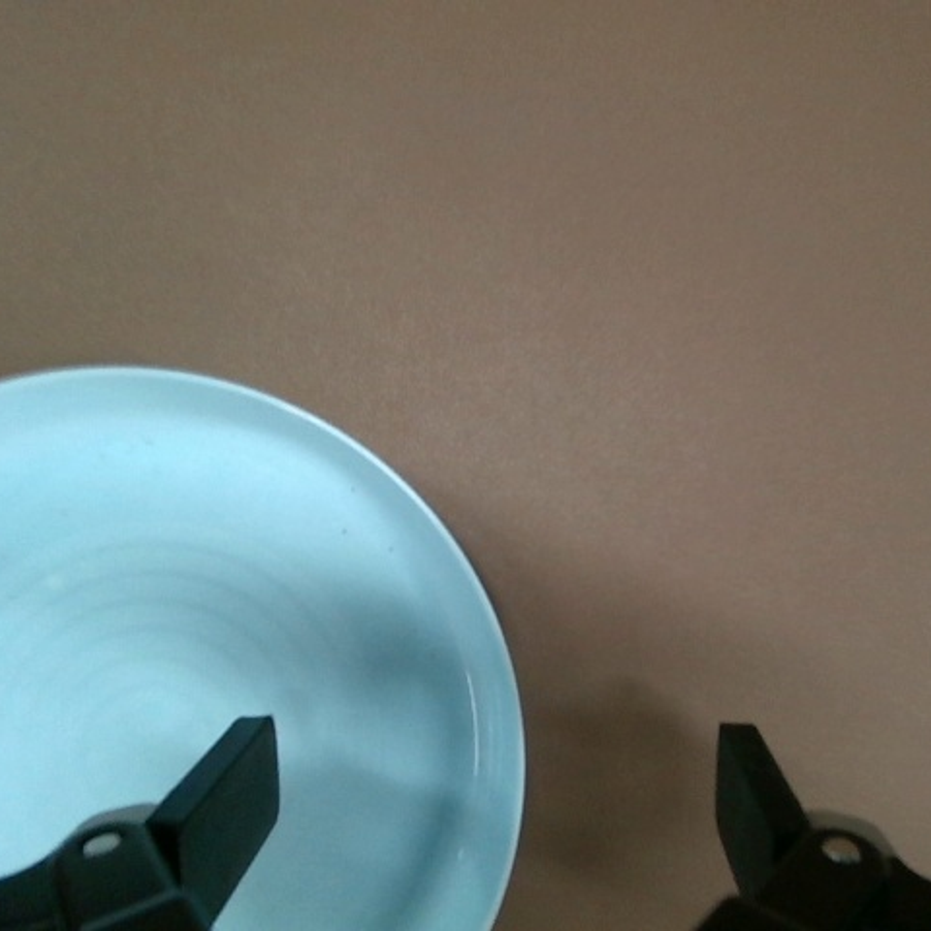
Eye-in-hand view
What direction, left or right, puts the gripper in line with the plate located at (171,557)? Left.
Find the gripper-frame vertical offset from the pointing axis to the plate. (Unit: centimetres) 3.4 cm up.
